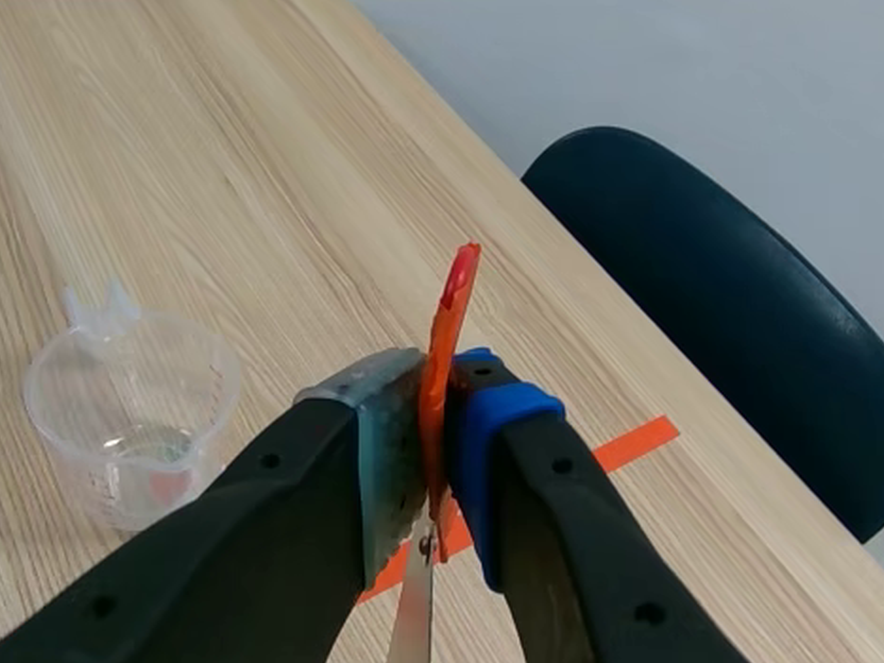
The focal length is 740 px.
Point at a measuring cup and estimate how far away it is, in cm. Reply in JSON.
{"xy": [129, 397], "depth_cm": 44.1}
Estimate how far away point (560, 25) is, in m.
0.879
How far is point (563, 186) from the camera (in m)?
0.695
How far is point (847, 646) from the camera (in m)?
0.474
